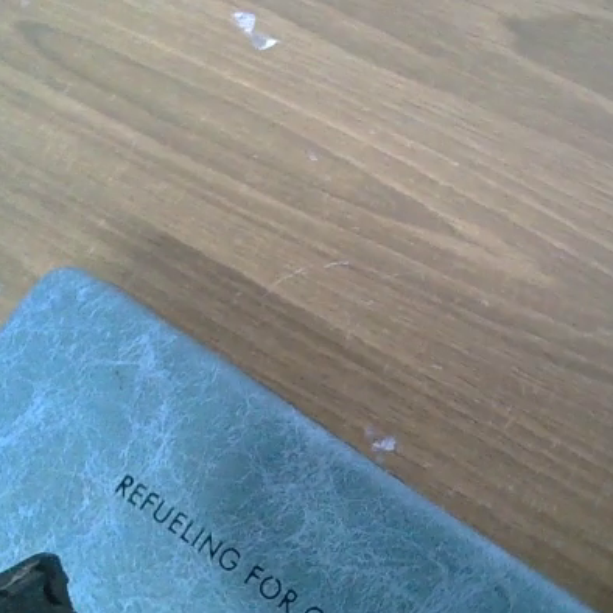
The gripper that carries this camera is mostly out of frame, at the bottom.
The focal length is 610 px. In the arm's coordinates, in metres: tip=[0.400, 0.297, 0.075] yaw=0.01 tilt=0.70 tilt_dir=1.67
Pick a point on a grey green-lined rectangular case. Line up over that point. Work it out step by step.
Grey green-lined rectangular case: pixel (266, 584)
Spot straight below the gripper: (370, 572)
Gap right in the image: about -0.021 m
Gap up in the image: about -0.003 m
Image right, in the arm's axes = (cos(yaw), sin(yaw)) = (cos(0.01), sin(0.01)) = (1.000, 0.010)
Image up, in the arm's axes = (-sin(yaw), cos(yaw)) = (-0.010, 1.000)
Move = gap right * image right + gap up * image up = -0.021 * (1.000, 0.010) + (-0.003) * (-0.010, 1.000) = (-0.021, -0.003) m
New position = tip + move = (0.400, 0.297) + (-0.021, -0.003) = (0.379, 0.294) m
Length of the move = sqrt((-0.021)^2 + (-0.003)^2) = 0.021 m
Lined up to begin with (within 0.02 m)? 0.021 >= 0.02, so no
